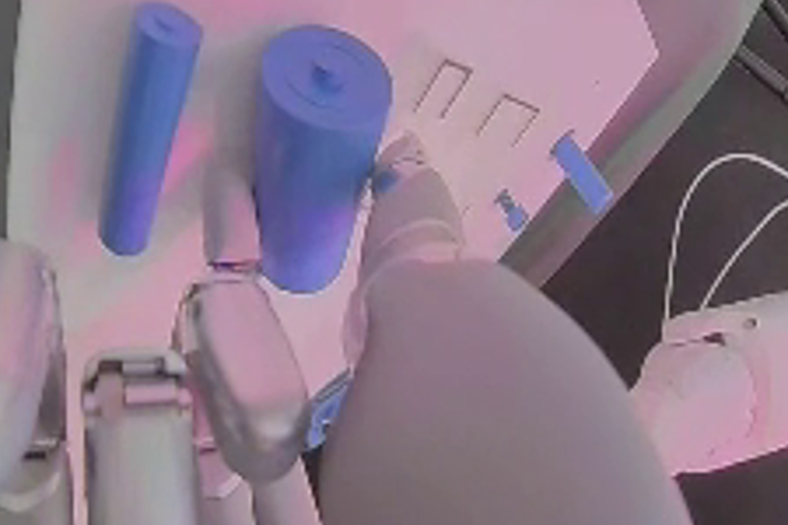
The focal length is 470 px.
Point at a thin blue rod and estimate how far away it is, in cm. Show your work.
Pixel: (148, 127)
Endpoints: (122, 255), (171, 8)
Size in pixels = √((171 - 122)² + (255 - 8)²) = 252 px
Real size ≈ 5.3 cm
Depth = focal length · real size / size in pixels = 470 · 5.3 / 252 = 9.9 cm
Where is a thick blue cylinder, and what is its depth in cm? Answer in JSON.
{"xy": [316, 148], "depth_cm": 10.4}
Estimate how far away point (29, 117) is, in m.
0.085
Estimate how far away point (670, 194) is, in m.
0.642
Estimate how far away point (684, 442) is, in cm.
31.6
